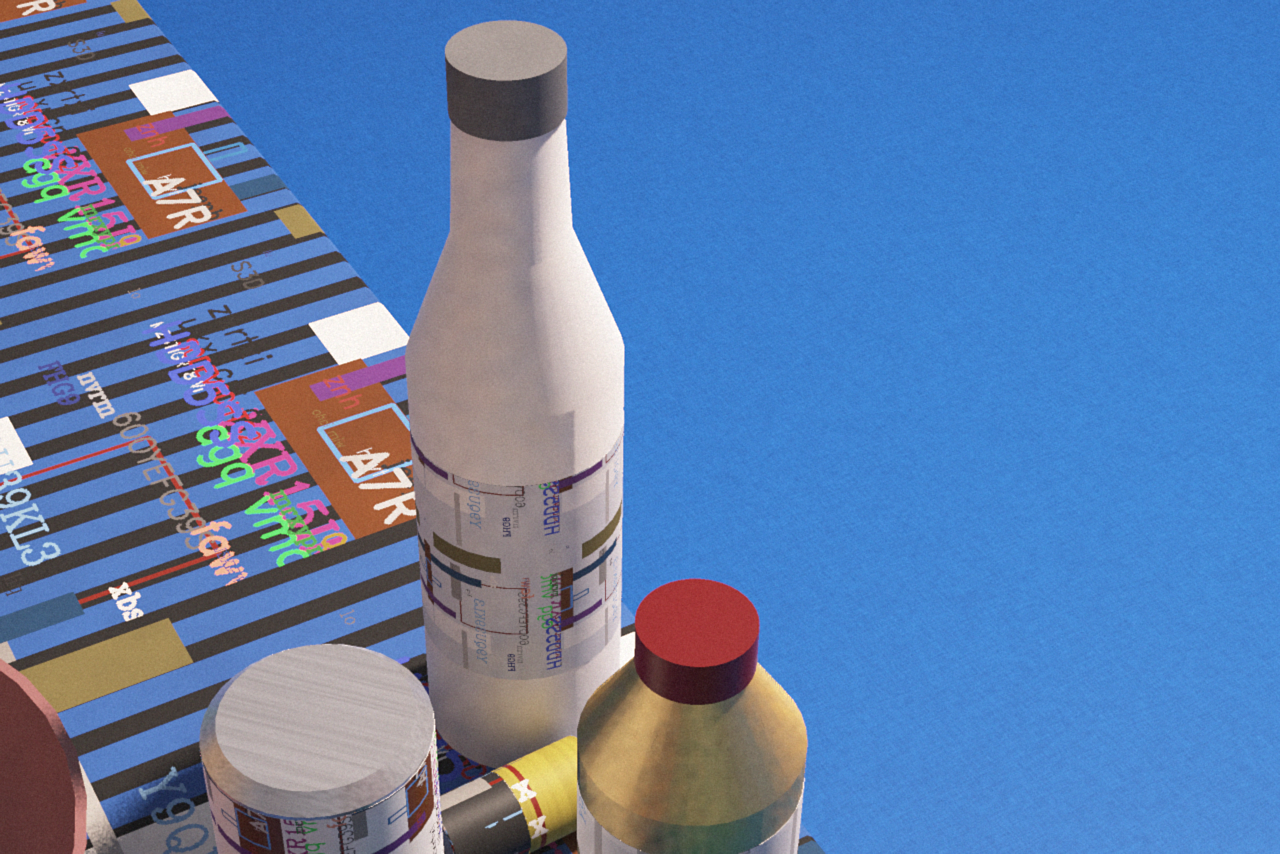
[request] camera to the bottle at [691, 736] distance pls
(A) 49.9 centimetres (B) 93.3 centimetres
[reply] (A) 49.9 centimetres
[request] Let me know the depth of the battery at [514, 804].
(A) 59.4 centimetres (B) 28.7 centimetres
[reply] (A) 59.4 centimetres
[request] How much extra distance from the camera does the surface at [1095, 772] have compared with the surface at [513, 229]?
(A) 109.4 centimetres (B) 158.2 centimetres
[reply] (A) 109.4 centimetres
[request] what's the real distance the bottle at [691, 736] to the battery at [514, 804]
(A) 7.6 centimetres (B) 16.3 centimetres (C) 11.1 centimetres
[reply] (C) 11.1 centimetres
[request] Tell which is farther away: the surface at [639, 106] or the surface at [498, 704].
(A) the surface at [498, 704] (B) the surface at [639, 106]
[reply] (B) the surface at [639, 106]
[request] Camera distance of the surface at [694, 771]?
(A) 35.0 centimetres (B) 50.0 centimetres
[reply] (B) 50.0 centimetres
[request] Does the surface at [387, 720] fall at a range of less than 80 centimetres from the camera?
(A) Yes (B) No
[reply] (A) Yes
